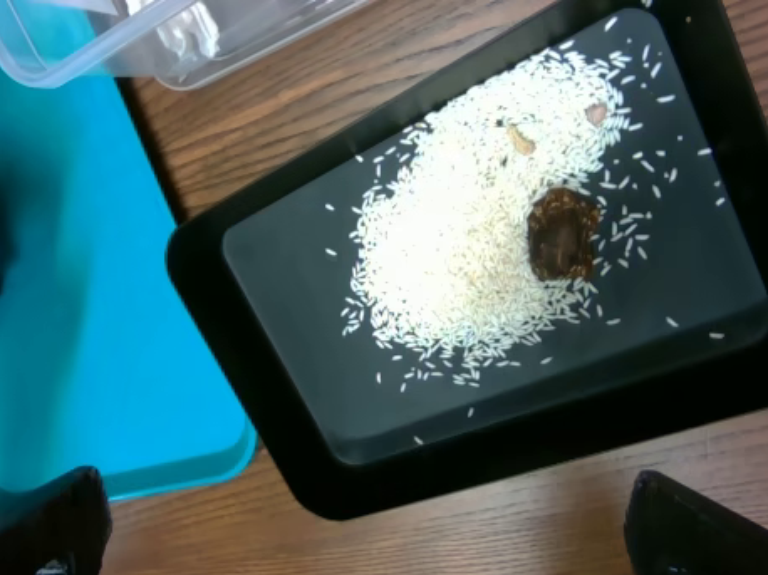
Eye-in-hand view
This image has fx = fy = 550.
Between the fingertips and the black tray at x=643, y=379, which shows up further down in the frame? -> the fingertips
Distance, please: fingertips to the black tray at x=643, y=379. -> 0.227 m
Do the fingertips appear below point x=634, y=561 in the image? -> no
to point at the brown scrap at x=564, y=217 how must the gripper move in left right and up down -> right by 0.089 m; up by 0.003 m
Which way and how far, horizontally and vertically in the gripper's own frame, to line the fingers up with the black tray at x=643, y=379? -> right by 0.139 m; down by 0.079 m
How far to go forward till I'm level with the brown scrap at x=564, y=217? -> 0.168 m
